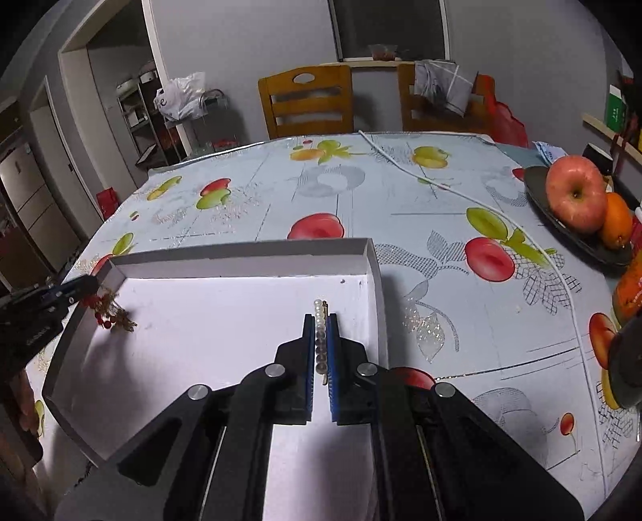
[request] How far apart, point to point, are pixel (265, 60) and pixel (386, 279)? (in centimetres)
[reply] 119.0 centimetres
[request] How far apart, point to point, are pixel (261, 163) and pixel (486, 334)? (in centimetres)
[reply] 39.5 centimetres
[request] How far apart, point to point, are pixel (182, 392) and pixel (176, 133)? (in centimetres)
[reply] 261.9 centimetres
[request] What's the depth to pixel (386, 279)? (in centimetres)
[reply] 18.6 centimetres
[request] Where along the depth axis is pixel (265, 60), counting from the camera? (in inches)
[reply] 32.9 inches
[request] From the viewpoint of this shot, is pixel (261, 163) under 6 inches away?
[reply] No
